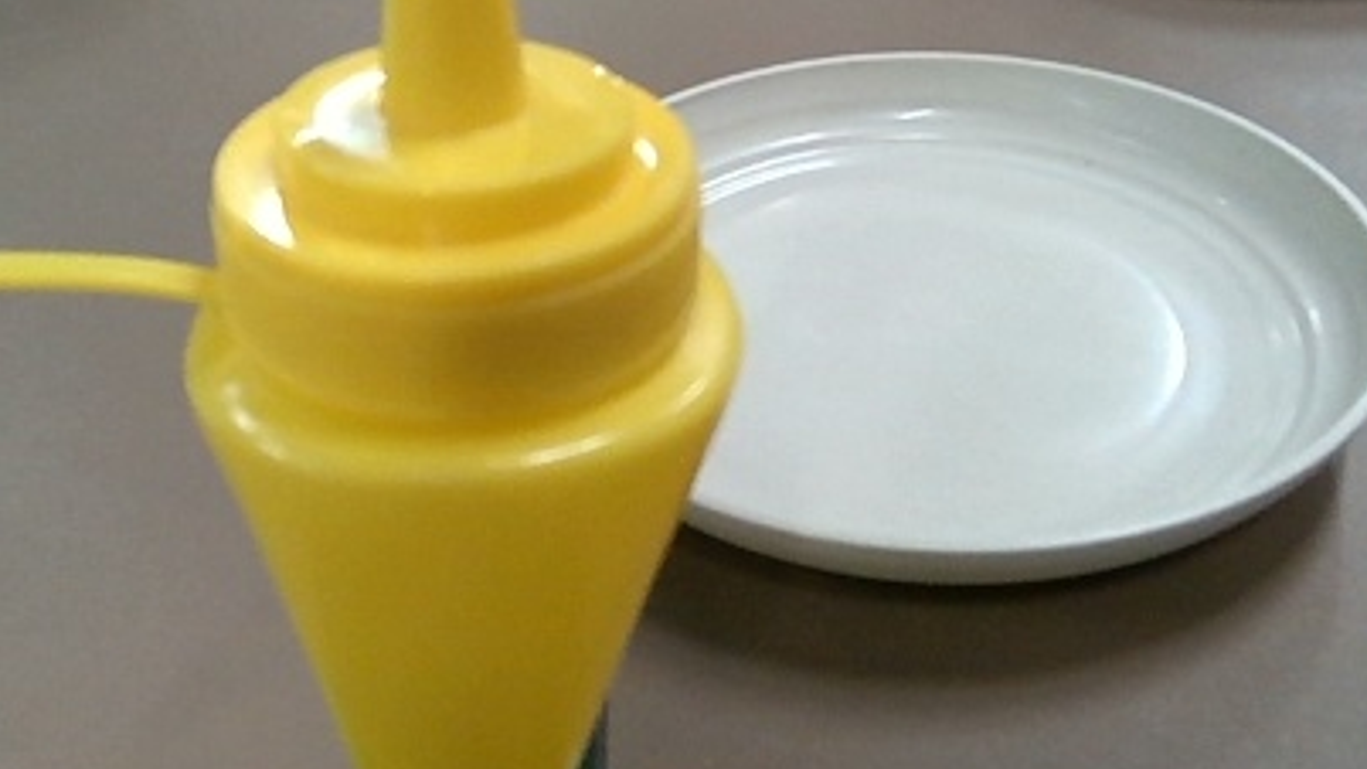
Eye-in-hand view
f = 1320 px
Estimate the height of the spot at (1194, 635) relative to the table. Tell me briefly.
The spot at (1194, 635) is 0 millimeters above the table.
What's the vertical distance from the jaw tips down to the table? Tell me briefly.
The tool tip's height over the table is 58 millimeters.
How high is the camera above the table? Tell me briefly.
The camera is 198 millimeters above the table.
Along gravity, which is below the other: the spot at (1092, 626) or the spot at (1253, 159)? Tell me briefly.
The one that's lower is the spot at (1092, 626).
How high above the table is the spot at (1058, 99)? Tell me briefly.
The spot at (1058, 99) is 20 millimeters above the table.
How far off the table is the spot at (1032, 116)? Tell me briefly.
Relative to the table, the height of the spot at (1032, 116) is 16 millimeters.
